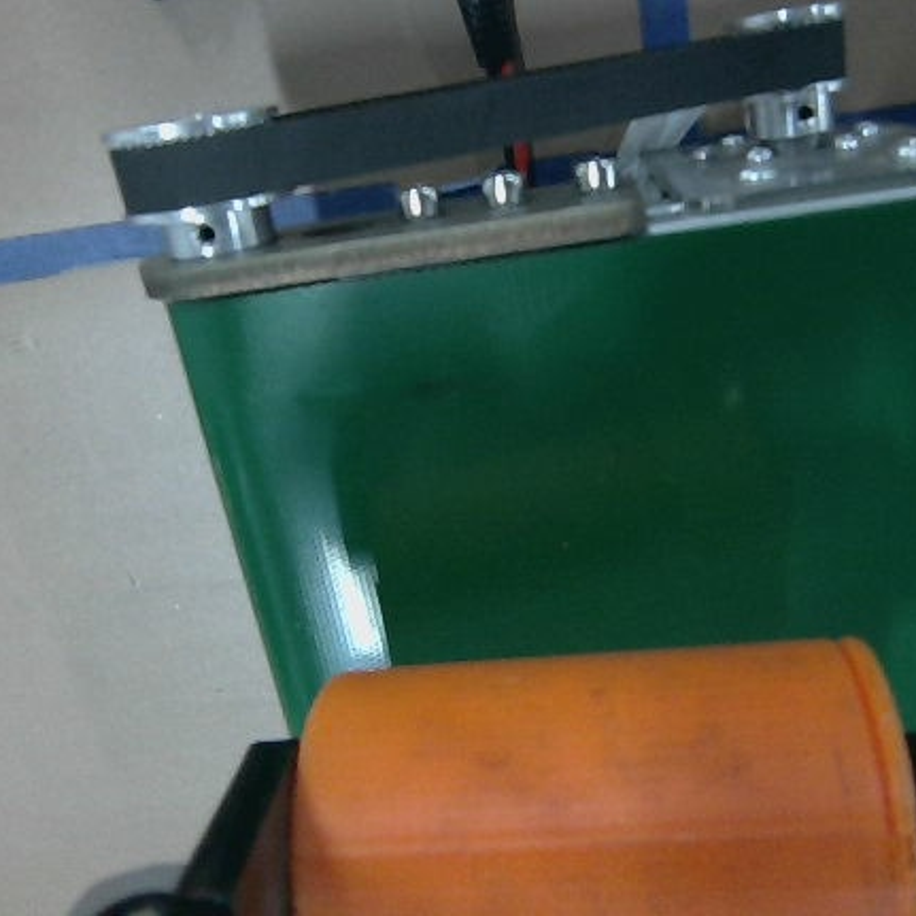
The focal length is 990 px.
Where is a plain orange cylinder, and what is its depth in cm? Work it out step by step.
Location: (706, 778)
Edge pixels: (296, 777), (910, 777)
Size in the image = 910 - 296 = 614 px
Actual size ≈ 8.0 cm
Depth = focal length × actual size / size in the image = 990 × 8.0 / 614 = 12.9 cm
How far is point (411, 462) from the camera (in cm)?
16.7
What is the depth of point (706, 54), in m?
0.16
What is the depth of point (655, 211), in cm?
15.7
